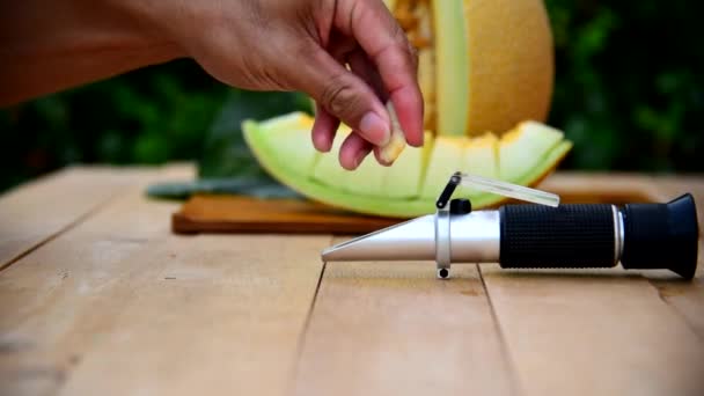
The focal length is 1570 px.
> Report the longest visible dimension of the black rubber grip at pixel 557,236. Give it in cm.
5.2 cm.
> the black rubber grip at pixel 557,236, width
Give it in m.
0.028 m.
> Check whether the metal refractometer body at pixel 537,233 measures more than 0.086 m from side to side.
No.
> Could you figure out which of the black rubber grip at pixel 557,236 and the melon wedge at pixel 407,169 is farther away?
The melon wedge.
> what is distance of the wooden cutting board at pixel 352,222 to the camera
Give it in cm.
87.8 cm.
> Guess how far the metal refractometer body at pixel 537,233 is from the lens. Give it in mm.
729 mm.
